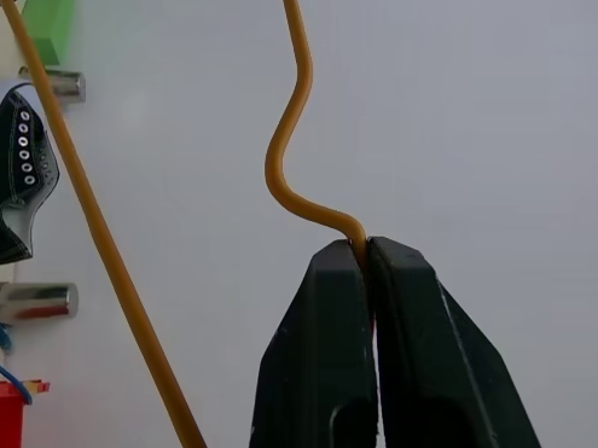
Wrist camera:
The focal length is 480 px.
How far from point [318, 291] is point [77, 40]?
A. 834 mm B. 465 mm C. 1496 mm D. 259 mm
A

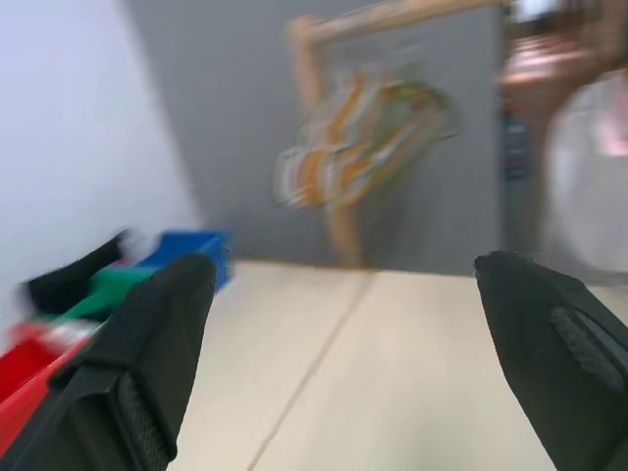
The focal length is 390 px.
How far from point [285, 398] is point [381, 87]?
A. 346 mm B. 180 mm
A

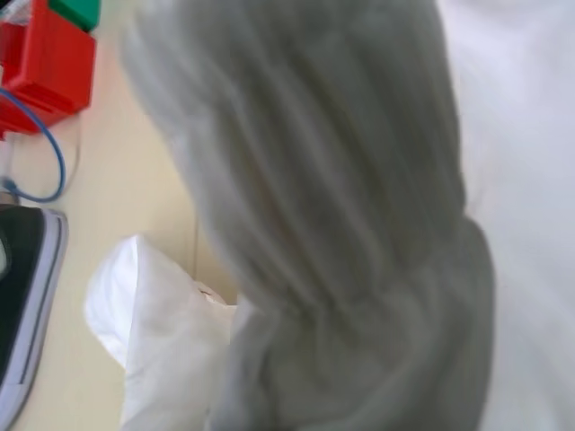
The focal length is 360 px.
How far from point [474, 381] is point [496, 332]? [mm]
26 mm

